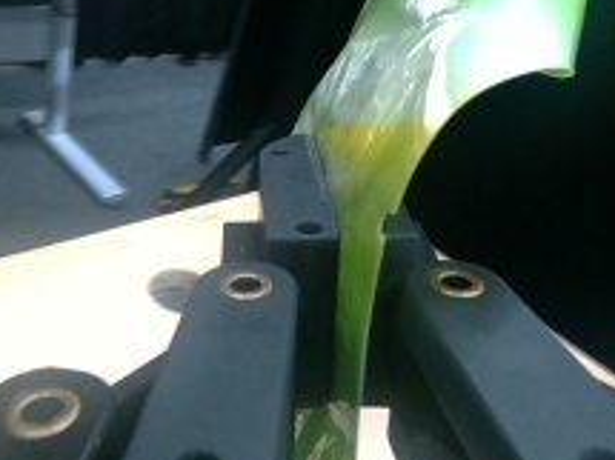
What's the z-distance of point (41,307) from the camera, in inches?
15.6 in

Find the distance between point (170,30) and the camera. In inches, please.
96.2 in

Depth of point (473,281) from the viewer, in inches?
3.1 in

